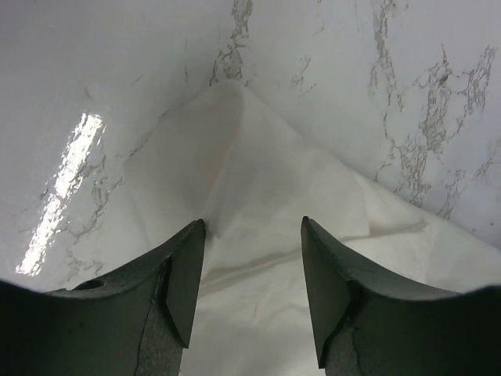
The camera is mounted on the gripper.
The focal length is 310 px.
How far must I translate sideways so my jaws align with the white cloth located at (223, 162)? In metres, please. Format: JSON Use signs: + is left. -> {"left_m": 0.016}
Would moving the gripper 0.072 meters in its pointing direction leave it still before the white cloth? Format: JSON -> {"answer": false}
